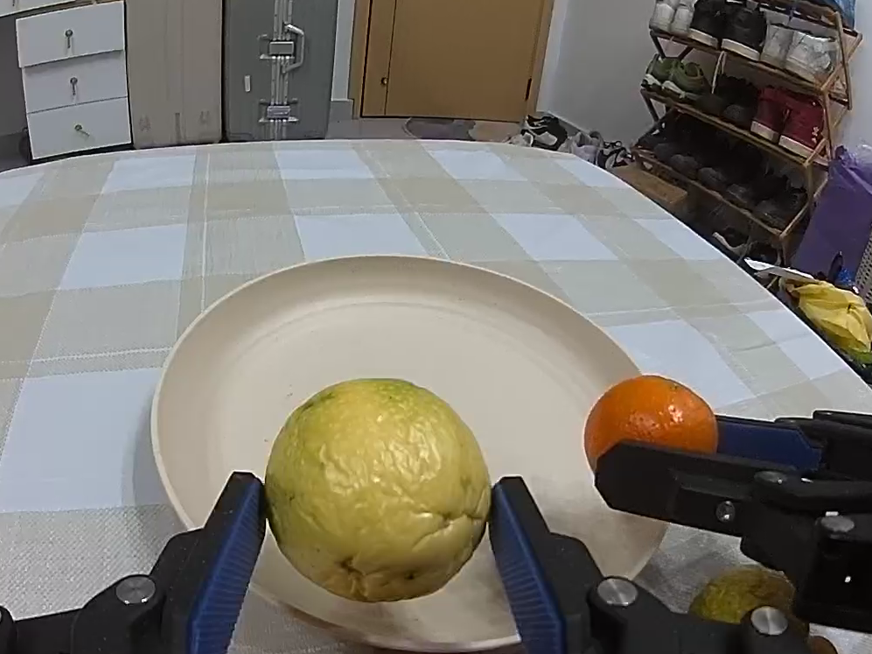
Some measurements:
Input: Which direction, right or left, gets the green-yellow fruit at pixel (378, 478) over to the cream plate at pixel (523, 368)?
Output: right
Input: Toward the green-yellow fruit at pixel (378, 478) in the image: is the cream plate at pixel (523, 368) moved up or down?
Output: down
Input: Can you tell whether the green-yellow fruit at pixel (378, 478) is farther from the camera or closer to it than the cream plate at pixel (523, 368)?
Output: closer
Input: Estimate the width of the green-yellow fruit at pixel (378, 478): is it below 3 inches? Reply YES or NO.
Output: YES
